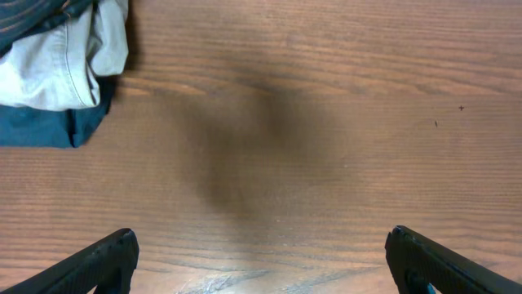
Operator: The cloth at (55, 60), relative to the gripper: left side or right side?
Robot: Left.
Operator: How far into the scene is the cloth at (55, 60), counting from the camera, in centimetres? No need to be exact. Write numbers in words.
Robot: Twenty-three centimetres.
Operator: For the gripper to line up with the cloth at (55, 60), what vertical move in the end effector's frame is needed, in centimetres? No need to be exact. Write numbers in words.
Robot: Four centimetres up.
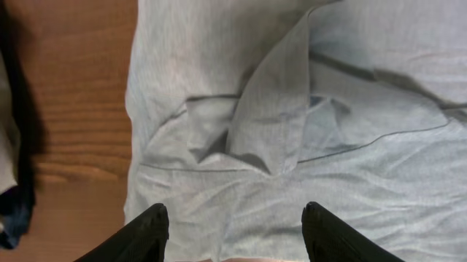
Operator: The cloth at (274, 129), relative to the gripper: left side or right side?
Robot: Right.
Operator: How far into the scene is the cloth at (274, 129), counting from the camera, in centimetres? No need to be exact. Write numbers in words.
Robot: Nineteen centimetres.
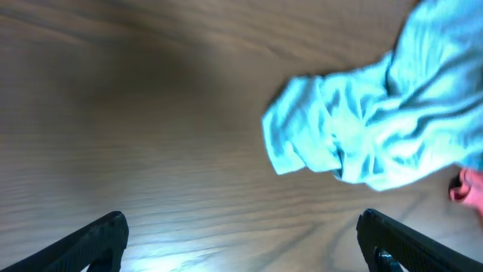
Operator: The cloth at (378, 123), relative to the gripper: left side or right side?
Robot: Right.
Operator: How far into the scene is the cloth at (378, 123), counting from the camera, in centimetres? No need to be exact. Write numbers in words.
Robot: Twenty-nine centimetres.
